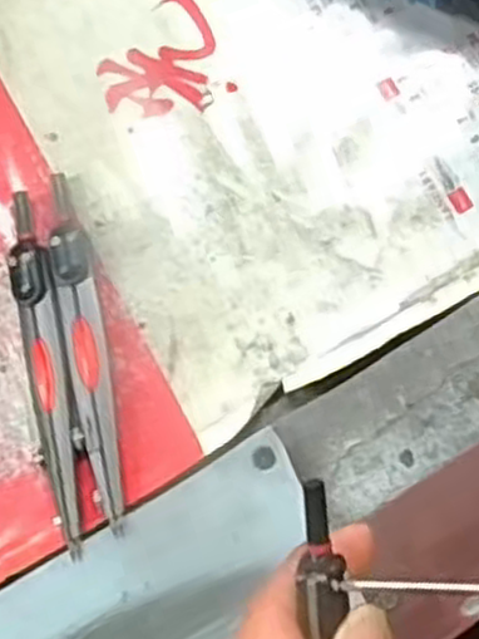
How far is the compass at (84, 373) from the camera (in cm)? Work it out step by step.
Edges: (59, 173), (115, 530)
Real size: about 13.3 cm
Apparent size = sqrt((115 - 59)^2 + (530 - 173)^2) = 361 px
Focal length: about 900 px
Distance from the camera = focal length * real size / apparent size = 900 * 13.3 / 361 = 33.2 cm
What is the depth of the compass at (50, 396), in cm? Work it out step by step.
Edges: (16, 192), (79, 553)
Real size: about 13.3 cm
Apparent size = sqrt((79 - 16)^2 + (553 - 192)^2) = 366 px
Distance from the camera = focal length * real size / apparent size = 900 * 13.3 / 366 = 32.7 cm
